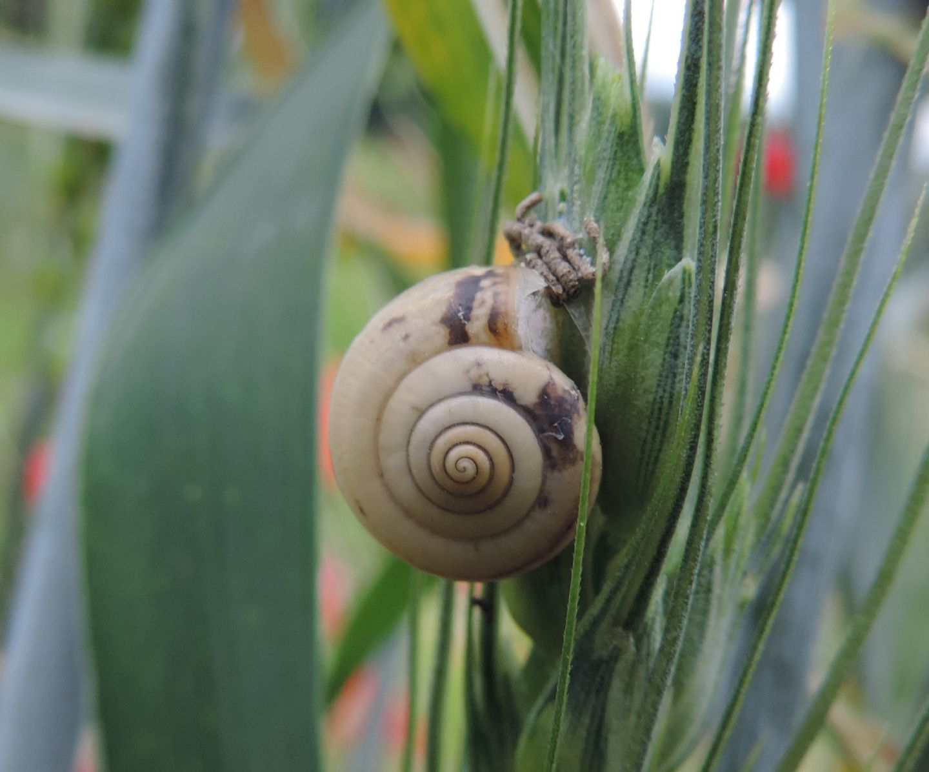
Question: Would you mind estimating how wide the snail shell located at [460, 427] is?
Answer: 1.5 cm.

